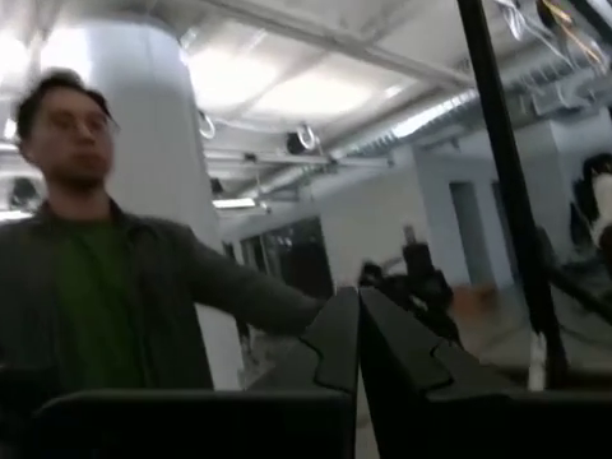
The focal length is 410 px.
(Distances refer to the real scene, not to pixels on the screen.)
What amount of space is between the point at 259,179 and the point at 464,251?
299.8cm

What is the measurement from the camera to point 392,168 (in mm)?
5709

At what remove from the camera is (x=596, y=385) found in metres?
0.697

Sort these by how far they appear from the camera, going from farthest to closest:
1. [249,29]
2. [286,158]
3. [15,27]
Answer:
[286,158], [249,29], [15,27]

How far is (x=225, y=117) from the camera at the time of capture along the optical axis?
479.3cm

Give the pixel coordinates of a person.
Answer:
(86, 293)

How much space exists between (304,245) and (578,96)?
3.692 m

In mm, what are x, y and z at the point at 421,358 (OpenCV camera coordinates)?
(19, 21, 67)

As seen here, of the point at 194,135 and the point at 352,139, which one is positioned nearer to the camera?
the point at 194,135

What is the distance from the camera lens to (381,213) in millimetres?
5698

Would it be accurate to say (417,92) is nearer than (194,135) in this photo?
No

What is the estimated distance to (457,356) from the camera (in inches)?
2.69

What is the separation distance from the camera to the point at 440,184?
5.589m

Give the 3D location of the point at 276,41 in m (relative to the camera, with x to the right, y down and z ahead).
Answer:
(-0.259, -1.649, 3.666)

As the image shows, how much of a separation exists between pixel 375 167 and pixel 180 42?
3124 millimetres

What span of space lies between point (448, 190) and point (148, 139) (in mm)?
4001

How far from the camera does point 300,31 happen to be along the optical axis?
10.473 feet

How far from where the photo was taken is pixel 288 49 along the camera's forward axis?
3.796 meters
